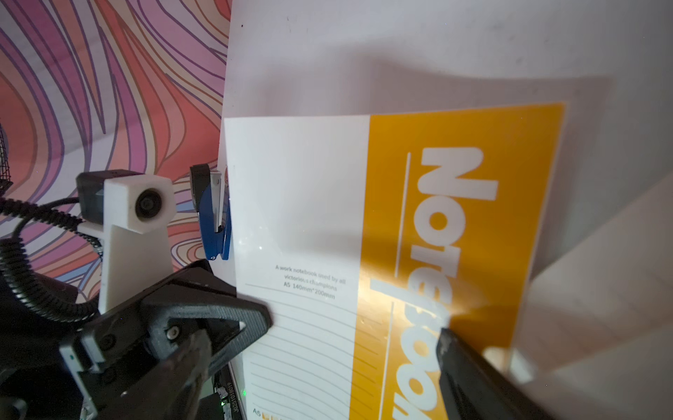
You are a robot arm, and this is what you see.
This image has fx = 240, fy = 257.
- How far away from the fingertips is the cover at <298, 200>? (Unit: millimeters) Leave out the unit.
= 63
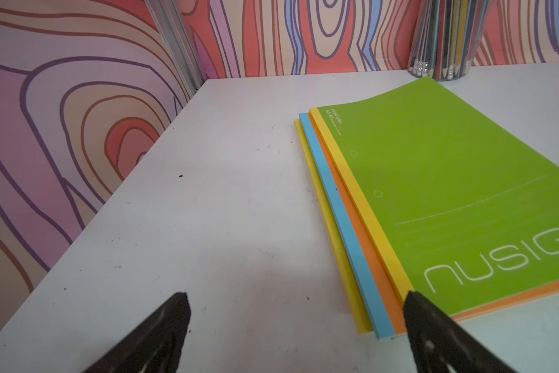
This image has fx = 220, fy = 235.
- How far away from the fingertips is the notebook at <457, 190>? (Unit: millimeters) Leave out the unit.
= 151
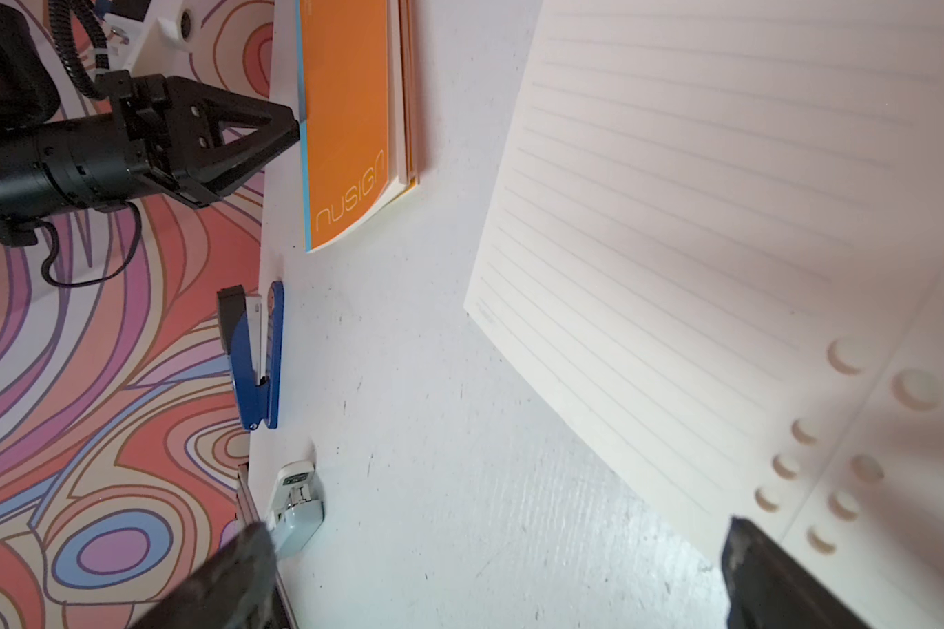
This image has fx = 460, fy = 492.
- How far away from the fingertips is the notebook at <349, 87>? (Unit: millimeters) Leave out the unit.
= 301
